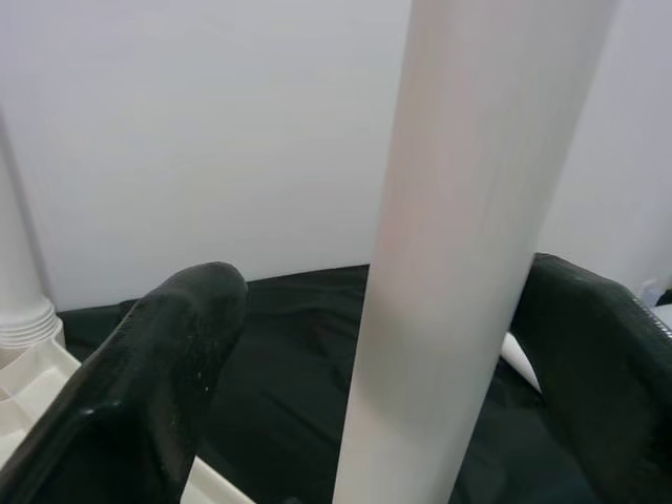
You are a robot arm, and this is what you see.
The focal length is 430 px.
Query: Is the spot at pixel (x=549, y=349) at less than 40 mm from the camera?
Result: no
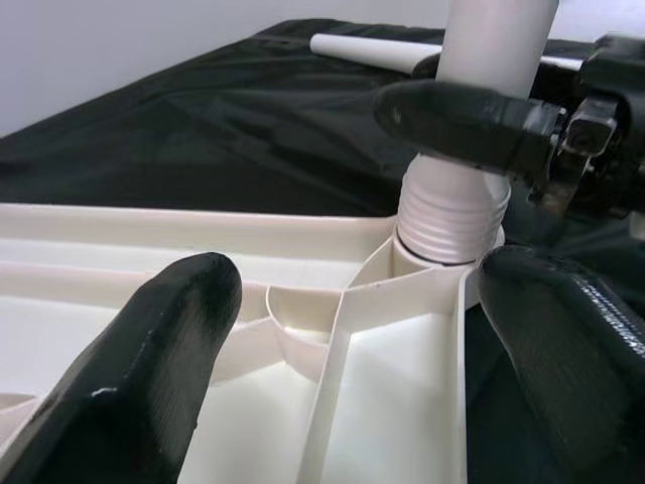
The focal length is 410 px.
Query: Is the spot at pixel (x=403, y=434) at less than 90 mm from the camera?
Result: no
